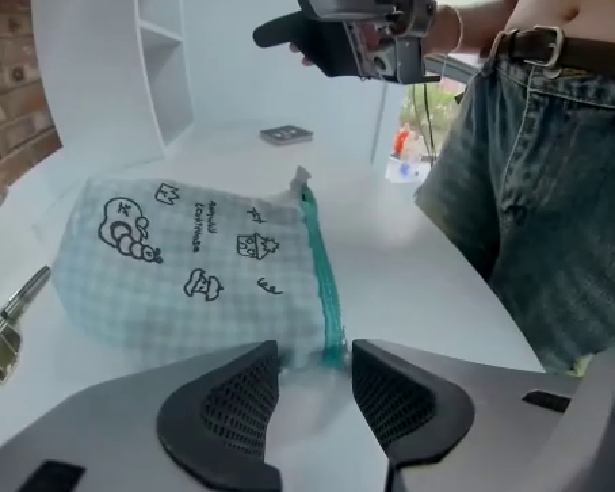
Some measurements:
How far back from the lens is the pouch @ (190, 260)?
117 mm
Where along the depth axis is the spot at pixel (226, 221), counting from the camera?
146 mm
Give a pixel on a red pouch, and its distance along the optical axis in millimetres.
This image doesn't seem to have a red pouch in it.
